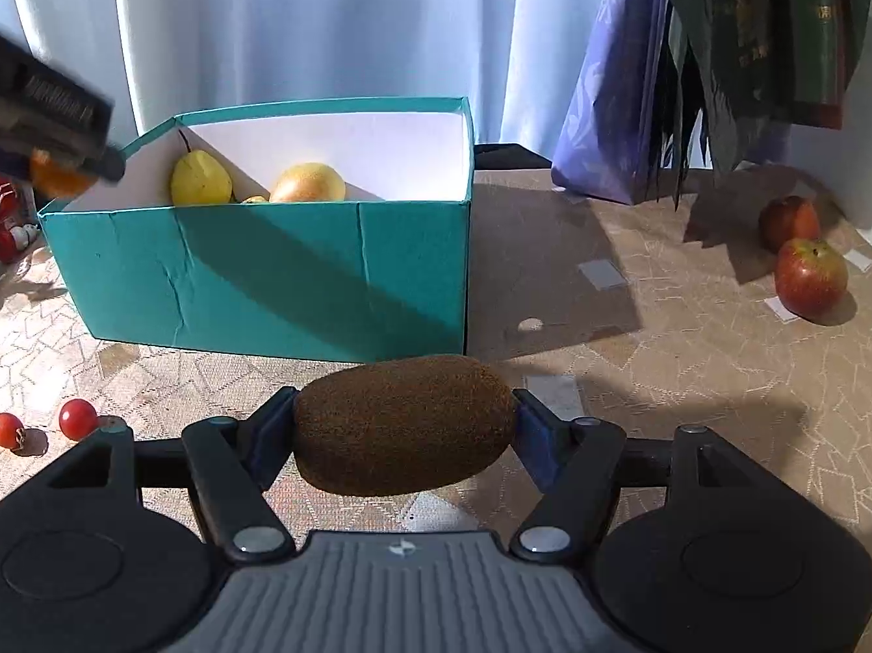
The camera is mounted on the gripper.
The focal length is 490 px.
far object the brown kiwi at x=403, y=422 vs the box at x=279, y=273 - the box
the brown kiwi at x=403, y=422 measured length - 6 cm
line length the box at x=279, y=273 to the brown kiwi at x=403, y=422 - 16 cm
